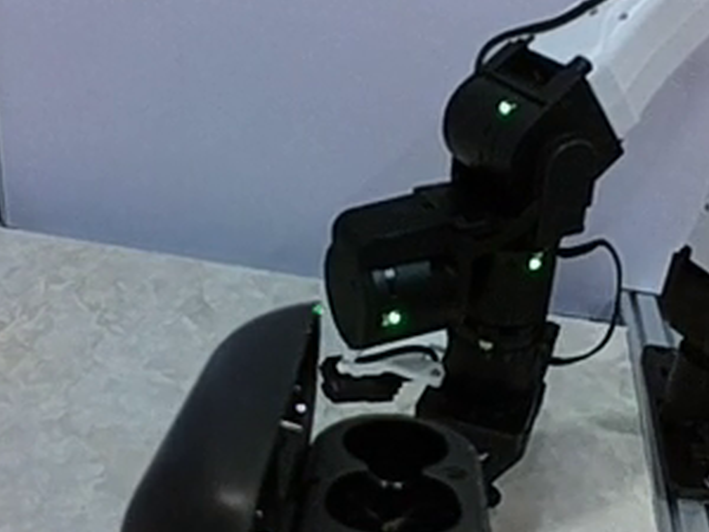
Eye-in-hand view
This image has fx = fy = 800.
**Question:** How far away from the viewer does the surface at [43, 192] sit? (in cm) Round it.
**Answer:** 90

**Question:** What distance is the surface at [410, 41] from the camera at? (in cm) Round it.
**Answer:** 74

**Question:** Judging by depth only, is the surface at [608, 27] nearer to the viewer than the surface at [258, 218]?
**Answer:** Yes

